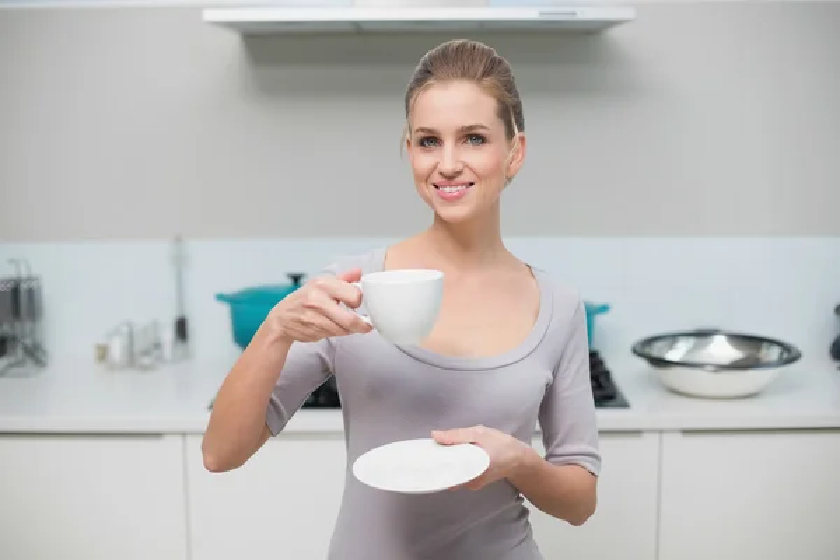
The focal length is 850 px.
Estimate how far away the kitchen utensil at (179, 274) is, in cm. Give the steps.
Edges: (181, 237), (180, 357)
True span ~ 35.0 cm
Span in pixels = sqrt((181 - 180)**2 + (357 - 237)**2) = 120 px
Distance = focal length * true span / span in pixels = 850 * 35.0 / 120 = 247.9 cm
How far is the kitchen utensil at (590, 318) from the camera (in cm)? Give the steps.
Edges: (586, 301), (590, 348)
True span ~ 12.3 cm
Span in pixels = sqrt((590 - 586)**2 + (348 - 301)**2) = 47 px
Distance = focal length * true span / span in pixels = 850 * 12.3 / 47 = 222.4 cm
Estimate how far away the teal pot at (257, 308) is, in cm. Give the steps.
Edges: (216, 299), (304, 274)
True span ~ 24.0 cm
Span in pixels = sqrt((304 - 216)**2 + (299 - 274)**2) = 91 px
Distance = focal length * true span / span in pixels = 850 * 24.0 / 91 = 224.2 cm
